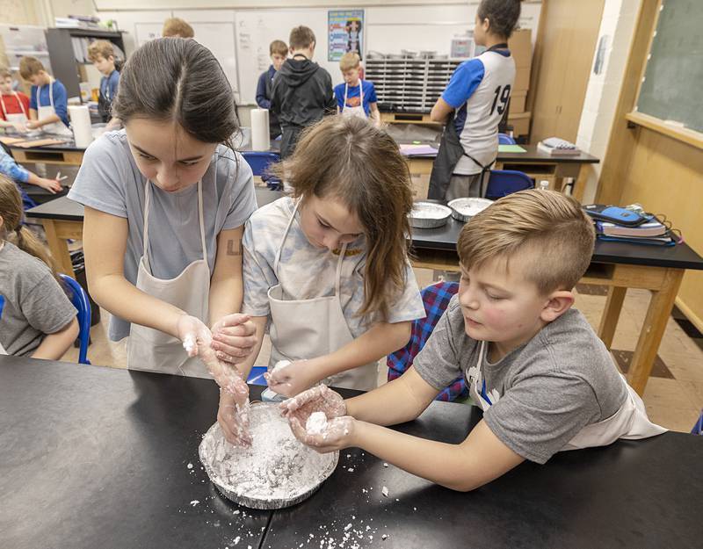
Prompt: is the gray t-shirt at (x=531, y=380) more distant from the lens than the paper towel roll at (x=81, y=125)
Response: No

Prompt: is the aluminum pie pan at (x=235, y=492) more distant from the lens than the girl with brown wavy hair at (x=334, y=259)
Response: No

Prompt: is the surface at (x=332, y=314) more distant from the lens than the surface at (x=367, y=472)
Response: Yes

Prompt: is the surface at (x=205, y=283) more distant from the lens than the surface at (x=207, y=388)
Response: Yes

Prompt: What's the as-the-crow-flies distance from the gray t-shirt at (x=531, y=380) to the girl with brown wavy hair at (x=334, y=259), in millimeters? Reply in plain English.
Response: Estimated: 490mm.

